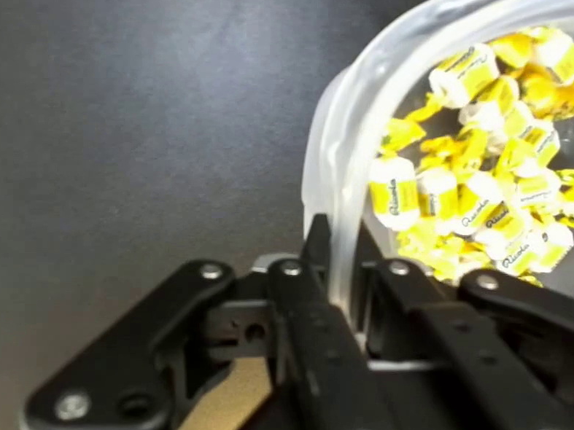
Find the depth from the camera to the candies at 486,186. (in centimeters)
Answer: Close to 18.5 cm.
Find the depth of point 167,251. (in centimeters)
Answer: Close to 31.3 cm.
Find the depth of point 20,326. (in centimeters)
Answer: Close to 36.1 cm.
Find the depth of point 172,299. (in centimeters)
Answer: Close to 11.2 cm.
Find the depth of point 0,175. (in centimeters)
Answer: Close to 30.8 cm.
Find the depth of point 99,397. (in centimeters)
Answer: Close to 8.5 cm.
